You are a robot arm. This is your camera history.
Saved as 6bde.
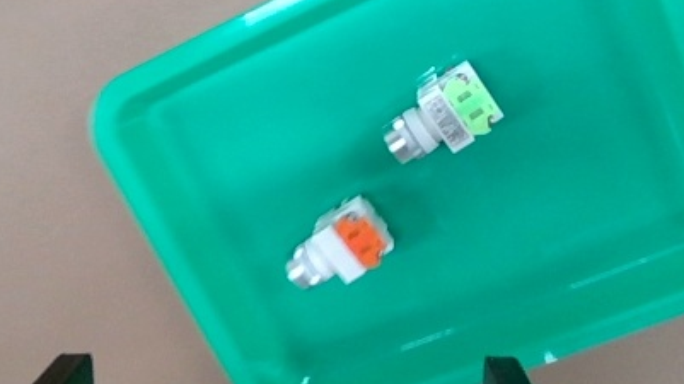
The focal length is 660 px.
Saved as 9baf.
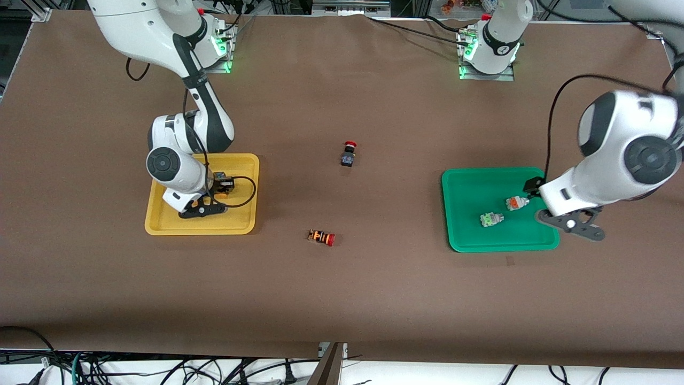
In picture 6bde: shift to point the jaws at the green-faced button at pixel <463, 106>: 8.0cm to the right, 5.3cm up.
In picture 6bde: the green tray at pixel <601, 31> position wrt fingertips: 16.1cm to the right, 9.4cm up, 21.6cm forward.
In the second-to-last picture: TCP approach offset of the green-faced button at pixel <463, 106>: 19.9cm.
